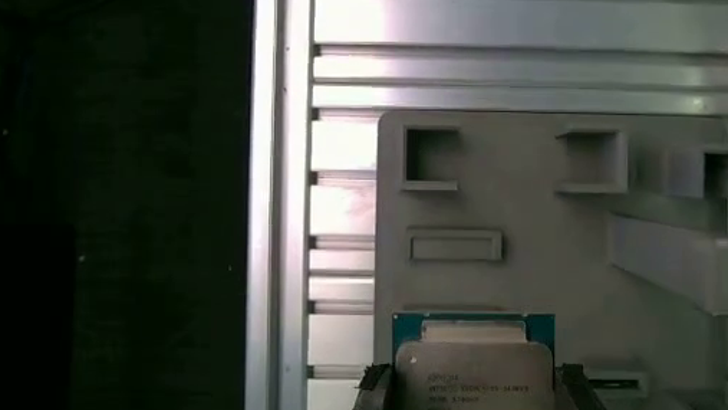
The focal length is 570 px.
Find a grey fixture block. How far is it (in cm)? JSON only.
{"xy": [725, 274], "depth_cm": 21.0}
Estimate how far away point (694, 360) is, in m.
0.35
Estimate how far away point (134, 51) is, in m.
1.18
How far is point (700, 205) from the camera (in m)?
0.35
